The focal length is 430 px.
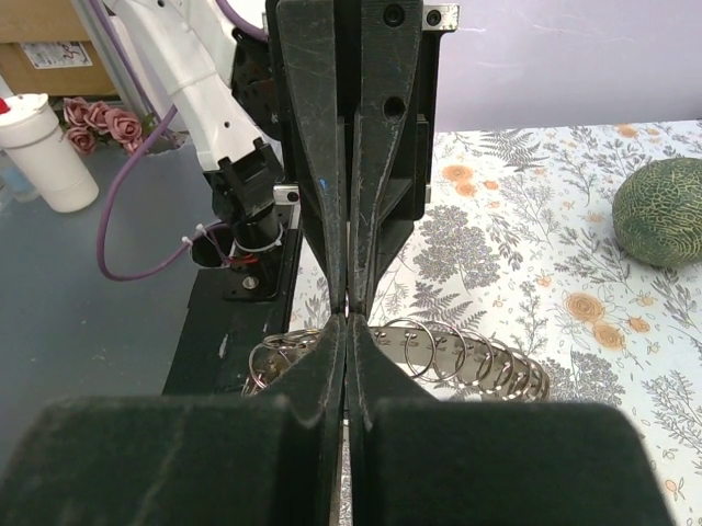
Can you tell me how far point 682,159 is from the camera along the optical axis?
1.501ft

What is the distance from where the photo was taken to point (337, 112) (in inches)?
6.34

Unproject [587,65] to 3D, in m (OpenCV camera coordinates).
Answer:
(0.392, -0.337, 0.708)

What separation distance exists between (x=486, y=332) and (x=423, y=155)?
32.2cm

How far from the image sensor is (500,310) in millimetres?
489

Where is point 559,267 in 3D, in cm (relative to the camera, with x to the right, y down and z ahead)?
(25.4, 0.0, 52.2)

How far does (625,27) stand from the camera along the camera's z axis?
0.66 m

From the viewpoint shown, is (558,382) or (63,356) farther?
(63,356)

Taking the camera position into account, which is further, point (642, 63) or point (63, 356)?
point (642, 63)

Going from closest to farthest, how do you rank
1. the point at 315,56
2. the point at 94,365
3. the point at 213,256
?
the point at 315,56
the point at 94,365
the point at 213,256

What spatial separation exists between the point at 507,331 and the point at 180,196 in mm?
524

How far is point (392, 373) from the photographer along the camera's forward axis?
0.09 m

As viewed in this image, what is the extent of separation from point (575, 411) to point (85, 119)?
89.8cm

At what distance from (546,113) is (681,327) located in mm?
467

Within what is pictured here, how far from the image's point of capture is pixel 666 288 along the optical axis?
48.9cm

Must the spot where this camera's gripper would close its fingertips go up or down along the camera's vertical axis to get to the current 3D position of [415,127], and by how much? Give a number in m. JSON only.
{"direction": "up", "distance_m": 0.078}

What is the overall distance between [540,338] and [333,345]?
411mm

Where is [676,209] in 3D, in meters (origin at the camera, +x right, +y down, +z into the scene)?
(0.330, -0.059, 0.433)

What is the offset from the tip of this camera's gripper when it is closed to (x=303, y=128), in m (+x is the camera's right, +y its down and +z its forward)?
(-0.017, -0.071, 0.012)

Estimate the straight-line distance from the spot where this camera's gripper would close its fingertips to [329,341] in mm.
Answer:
36

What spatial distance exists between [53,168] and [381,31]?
647 millimetres

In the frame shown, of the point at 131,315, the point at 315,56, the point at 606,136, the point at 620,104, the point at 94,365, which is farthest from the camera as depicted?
the point at 620,104

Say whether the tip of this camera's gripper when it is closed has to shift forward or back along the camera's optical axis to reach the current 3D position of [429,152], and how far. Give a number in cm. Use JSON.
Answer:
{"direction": "forward", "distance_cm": 4.8}

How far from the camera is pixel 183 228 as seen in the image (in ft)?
2.07

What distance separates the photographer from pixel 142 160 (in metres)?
0.77

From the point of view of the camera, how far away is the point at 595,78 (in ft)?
2.37

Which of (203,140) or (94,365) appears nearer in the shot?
(203,140)
